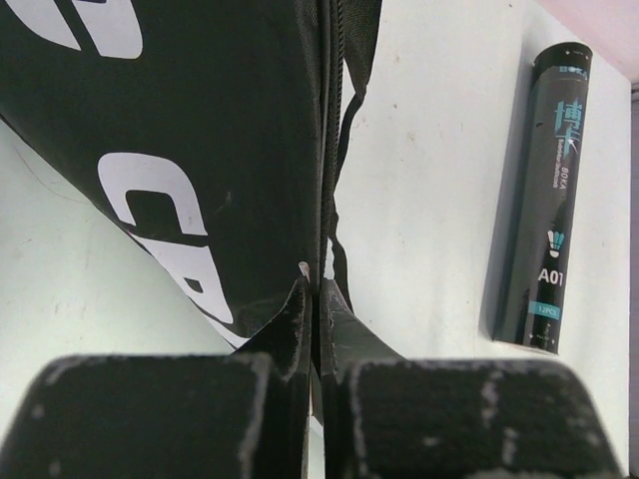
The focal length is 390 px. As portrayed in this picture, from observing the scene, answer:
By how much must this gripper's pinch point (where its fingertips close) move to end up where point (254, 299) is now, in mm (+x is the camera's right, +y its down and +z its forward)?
(-34, 12, 52)

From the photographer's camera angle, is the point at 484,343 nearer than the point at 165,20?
No

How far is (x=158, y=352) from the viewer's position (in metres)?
0.26

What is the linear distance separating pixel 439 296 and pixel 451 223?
3.28 inches

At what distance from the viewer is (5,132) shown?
0.22 meters

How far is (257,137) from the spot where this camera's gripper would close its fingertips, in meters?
0.07

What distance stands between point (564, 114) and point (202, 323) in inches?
18.77

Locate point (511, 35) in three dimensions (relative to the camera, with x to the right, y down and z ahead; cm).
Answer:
(25.2, -27.7, 51.6)

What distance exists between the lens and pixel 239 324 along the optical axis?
21.9 centimetres

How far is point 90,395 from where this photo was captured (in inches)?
1.28

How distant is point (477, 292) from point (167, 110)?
1.312ft

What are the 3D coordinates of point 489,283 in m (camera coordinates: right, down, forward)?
(0.200, 0.049, 0.466)

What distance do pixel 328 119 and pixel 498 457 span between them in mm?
119

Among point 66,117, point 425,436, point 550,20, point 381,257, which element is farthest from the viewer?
point 550,20

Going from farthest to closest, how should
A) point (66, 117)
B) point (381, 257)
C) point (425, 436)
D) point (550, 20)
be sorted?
point (550, 20), point (381, 257), point (66, 117), point (425, 436)

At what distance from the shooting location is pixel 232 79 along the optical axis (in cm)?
14.5

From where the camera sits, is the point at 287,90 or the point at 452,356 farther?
the point at 452,356

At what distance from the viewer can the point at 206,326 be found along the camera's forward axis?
0.28 m

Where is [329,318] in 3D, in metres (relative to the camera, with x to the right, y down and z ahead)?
(0.002, 0.020, 0.103)

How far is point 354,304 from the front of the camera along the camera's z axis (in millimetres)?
358

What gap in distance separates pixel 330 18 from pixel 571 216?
445 mm

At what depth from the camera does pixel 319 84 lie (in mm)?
128

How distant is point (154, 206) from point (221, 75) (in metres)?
0.08

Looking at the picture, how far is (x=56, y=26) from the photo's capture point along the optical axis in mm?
149

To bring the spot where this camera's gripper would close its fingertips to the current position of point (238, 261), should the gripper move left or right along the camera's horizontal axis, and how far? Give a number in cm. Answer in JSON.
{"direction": "left", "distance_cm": 4.0}

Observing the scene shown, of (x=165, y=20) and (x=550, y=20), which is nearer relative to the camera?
(x=165, y=20)

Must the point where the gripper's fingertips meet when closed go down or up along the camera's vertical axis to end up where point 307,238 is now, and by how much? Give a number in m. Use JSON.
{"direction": "up", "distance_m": 0.020}
